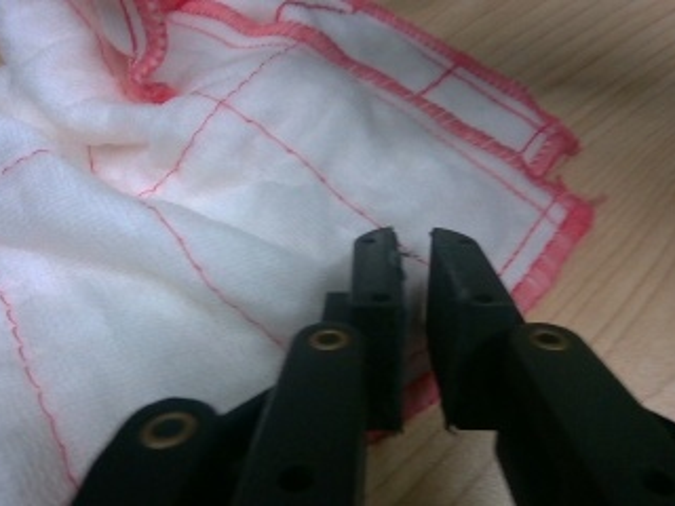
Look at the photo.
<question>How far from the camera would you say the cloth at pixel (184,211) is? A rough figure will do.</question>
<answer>92 mm</answer>
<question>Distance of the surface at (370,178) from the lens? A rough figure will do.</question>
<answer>106 mm</answer>
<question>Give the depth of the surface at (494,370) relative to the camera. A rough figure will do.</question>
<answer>74 mm</answer>
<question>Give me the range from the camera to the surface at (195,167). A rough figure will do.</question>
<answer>98 mm</answer>
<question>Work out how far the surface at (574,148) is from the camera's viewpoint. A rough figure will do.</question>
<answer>137 mm</answer>
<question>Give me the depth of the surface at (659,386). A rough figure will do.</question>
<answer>102 mm</answer>
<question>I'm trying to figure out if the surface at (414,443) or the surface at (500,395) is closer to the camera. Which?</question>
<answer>the surface at (500,395)</answer>
